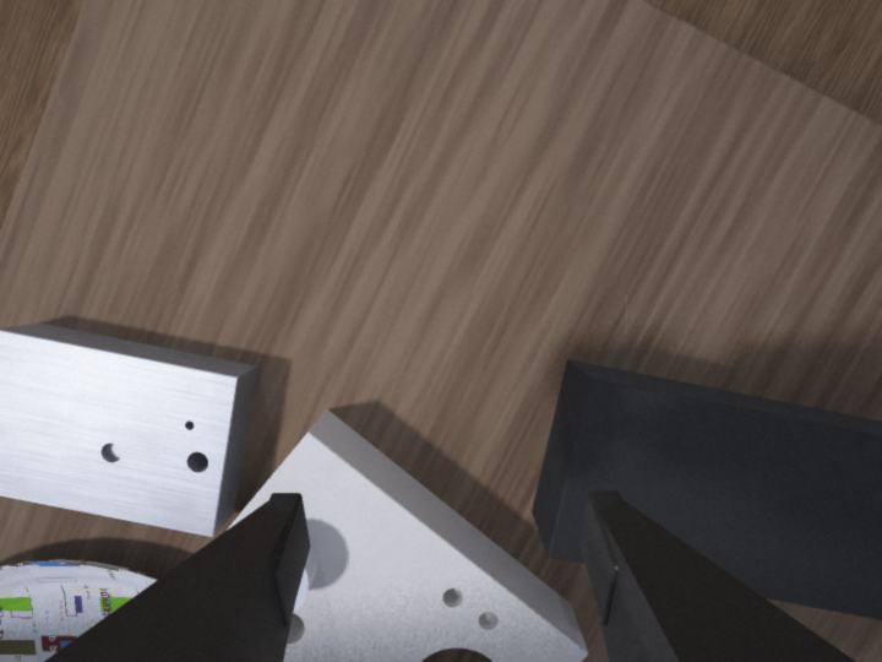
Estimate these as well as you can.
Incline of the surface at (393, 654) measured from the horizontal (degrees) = 0
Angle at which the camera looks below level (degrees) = 83
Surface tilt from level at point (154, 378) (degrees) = 0
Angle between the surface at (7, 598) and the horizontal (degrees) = 17
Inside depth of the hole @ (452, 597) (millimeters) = 7
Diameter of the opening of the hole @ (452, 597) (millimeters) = 9
